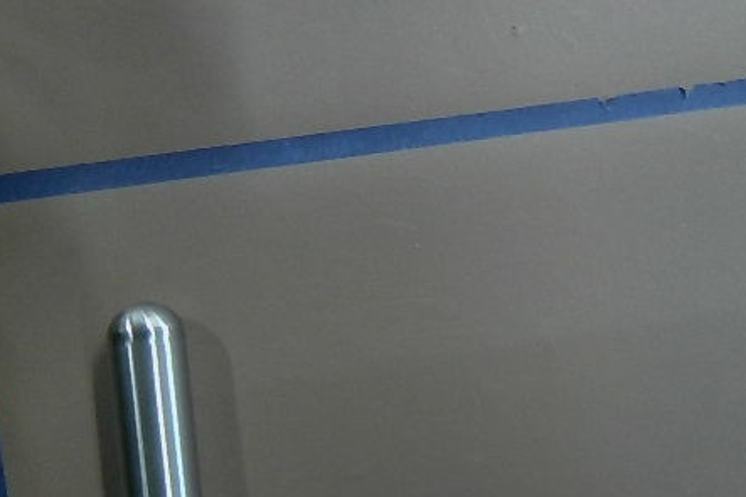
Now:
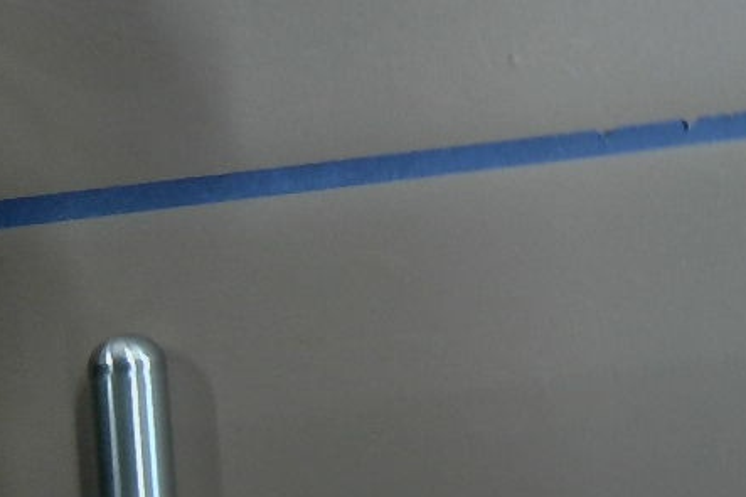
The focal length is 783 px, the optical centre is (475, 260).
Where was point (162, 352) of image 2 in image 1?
[179, 320]
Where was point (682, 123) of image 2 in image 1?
[680, 91]
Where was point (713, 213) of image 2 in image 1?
[710, 177]
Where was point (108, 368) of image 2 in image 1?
[128, 335]
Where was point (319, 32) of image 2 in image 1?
[326, 4]
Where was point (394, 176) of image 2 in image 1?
[403, 144]
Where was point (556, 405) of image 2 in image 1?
[563, 364]
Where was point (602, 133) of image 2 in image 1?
[603, 101]
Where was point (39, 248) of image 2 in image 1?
[52, 221]
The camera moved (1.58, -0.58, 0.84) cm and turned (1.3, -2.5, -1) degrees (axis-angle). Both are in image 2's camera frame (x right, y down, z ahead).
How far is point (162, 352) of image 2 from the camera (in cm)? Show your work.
Match in image 1: (179, 320)
Lens distortion: small
Without the rotation = (179, 320) rotated by (-1.3, 2.5, 1) degrees = (216, 332)
Disparity in x = 216 - 162 = 54 px
Pixels from centre = 216 - 475 = -259 px
Depth = (focal length × move right - pixels from centre × move ahead) / disparity = (783 × 1.58 - (-259) × 0.84) / 54 = (1237.14 - (-217.56)) / 54 = 1454.7 / 54 = 26.9 cm
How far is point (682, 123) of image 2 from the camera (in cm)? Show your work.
Match in image 1: (680, 91)
Lens distortion: small
Without the rotation = (680, 91) rotated by (-1.3, 2.5, 1) degrees = (719, 111)
Disparity in x = 719 - 682 = 37 px
Pixels from centre = 719 - 475 = 244 px
Depth = (focal length × move right - pixels from centre × move ahead) / disparity = (783 × 1.58 - 244 × 0.84) / 37 = (1237.14 - 204.96) / 37 = 1032.18 / 37 = 27.9 cm
